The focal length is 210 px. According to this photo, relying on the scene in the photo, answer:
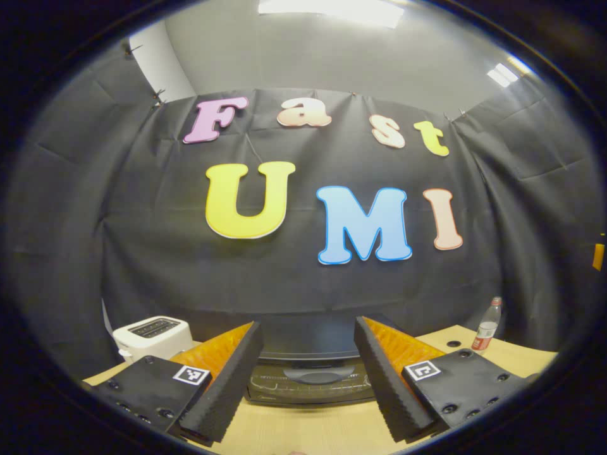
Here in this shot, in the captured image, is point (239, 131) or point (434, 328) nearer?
point (434, 328)

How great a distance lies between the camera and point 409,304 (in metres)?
0.695

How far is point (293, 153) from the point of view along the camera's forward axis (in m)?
0.858

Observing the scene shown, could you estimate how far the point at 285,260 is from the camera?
723mm

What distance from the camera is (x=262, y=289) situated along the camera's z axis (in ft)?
2.254

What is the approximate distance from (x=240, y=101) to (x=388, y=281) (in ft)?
4.462

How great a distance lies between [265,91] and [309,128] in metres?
0.547

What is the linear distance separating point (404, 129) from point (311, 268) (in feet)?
3.480

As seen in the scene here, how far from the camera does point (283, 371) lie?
280mm

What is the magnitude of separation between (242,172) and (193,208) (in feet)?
0.866

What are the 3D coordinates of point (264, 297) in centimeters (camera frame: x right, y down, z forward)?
(-14.0, 28.6, 68.1)

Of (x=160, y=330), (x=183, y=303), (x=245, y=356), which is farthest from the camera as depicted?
(x=183, y=303)

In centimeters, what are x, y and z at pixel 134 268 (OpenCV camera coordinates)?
(-71.0, 19.2, 61.0)

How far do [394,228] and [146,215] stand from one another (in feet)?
3.498

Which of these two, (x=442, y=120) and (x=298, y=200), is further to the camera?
(x=442, y=120)

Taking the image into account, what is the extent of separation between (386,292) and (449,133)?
134.4 cm

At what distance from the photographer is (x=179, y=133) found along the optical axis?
0.856m

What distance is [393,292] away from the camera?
71.1cm

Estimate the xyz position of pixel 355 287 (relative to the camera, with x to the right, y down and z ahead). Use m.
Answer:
(0.195, 0.257, 0.713)

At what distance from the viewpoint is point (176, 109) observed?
92.3 centimetres

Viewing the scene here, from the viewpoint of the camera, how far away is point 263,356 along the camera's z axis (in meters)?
0.296

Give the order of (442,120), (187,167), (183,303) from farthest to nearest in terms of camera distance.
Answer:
(442,120) → (187,167) → (183,303)
